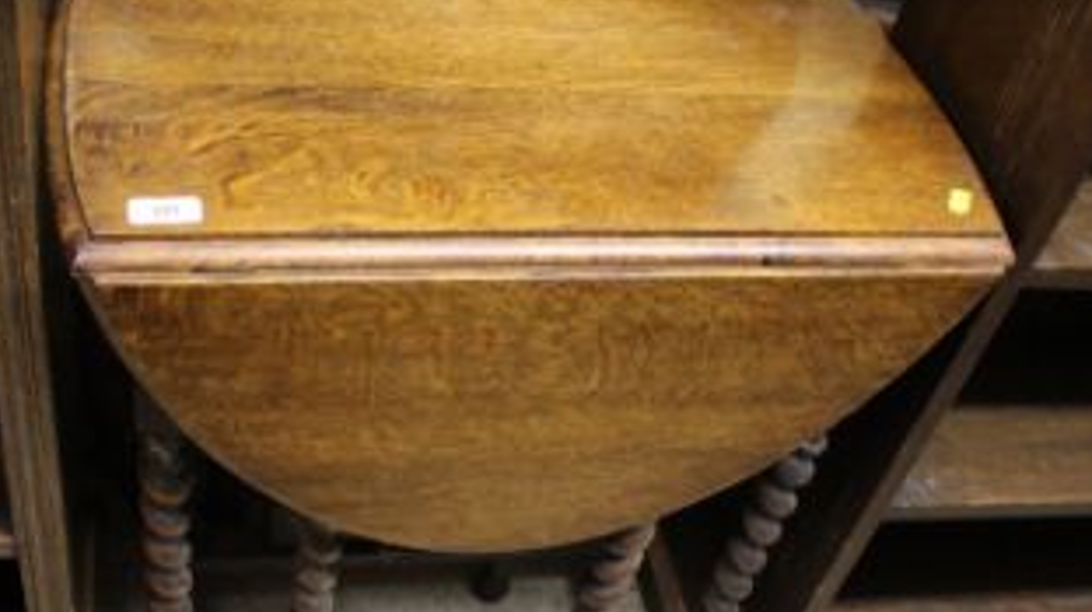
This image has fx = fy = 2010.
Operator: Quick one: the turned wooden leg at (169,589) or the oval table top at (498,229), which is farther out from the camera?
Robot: the turned wooden leg
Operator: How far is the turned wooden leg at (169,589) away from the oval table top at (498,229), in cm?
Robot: 59.0 cm
